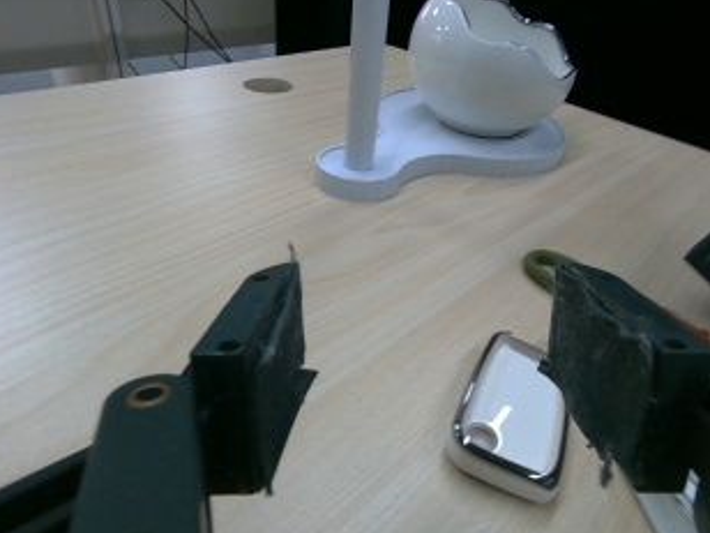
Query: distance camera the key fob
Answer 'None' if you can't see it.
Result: 185 millimeters
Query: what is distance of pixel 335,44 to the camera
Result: 1387 millimeters
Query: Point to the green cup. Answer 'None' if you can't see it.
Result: None
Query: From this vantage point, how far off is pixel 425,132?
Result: 389 millimeters
